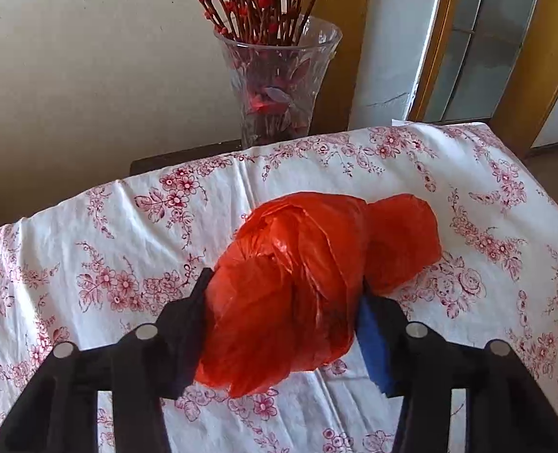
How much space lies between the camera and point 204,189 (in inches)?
6.08

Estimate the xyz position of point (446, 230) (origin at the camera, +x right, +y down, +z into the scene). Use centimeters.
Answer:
(10.0, 0.4, 15.7)

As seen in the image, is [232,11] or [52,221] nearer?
[52,221]

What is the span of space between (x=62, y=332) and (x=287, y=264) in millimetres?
119

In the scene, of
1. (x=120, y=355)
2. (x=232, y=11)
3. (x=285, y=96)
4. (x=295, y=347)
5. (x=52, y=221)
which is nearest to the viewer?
(x=120, y=355)

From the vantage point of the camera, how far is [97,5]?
1.074ft

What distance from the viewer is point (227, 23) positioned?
9.44 inches

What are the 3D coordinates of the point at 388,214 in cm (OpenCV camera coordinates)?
(4.8, -0.5, 12.5)

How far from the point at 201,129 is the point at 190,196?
1.722ft

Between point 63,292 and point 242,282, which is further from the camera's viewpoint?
point 63,292

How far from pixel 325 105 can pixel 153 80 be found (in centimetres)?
38.3

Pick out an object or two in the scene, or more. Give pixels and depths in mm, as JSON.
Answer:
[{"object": "crumpled red plastic bag", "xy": [298, 273], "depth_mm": 96}, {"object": "flower-print tablecloth", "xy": [42, 298], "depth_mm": 118}]

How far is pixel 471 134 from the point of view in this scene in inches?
7.34

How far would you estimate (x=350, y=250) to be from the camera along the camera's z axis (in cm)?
9.8

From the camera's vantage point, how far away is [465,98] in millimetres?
1149

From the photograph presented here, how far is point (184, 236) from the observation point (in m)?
0.145

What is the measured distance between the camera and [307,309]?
9.4cm

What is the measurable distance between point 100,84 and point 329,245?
1.901 ft
